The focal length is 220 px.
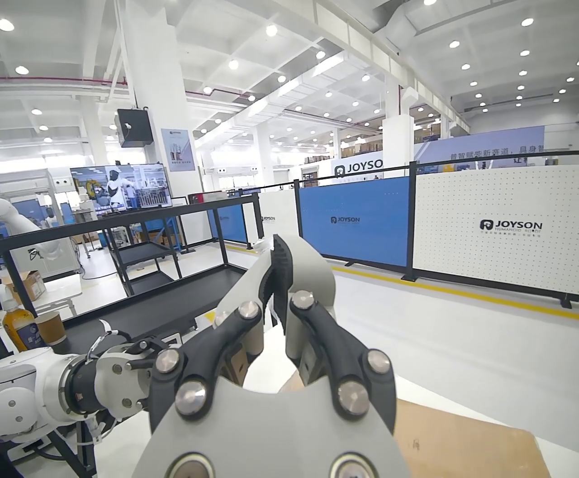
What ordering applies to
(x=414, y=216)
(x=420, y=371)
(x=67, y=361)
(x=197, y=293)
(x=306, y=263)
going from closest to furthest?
(x=306, y=263) < (x=67, y=361) < (x=197, y=293) < (x=420, y=371) < (x=414, y=216)

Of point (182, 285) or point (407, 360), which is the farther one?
point (407, 360)

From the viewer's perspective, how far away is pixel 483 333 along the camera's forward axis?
1397 millimetres

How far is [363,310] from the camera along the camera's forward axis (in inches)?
72.97

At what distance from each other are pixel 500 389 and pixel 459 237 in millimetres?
1198

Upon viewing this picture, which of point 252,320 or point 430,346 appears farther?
point 430,346

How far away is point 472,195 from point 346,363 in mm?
2295

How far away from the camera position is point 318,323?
3.07 inches

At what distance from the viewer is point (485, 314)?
1560mm

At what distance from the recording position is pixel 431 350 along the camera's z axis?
1.351 m

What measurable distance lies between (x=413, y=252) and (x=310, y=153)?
15.113ft

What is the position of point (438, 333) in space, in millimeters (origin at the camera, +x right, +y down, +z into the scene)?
(1106, 661, 1477)

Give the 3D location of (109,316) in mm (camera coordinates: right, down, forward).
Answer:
(-601, 275, 764)

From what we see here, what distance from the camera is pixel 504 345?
4.188 ft

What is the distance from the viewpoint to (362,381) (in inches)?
2.42

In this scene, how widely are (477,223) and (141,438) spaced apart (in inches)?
93.40

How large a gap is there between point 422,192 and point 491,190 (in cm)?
50.4

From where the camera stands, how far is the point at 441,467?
209 millimetres

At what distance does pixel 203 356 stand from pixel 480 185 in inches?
91.38

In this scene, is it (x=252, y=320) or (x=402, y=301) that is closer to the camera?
(x=252, y=320)

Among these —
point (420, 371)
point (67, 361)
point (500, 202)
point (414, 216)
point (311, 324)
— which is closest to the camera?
point (311, 324)

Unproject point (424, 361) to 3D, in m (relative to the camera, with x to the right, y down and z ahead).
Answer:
(0.875, 0.746, 1.290)

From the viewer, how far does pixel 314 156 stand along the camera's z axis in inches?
235.83
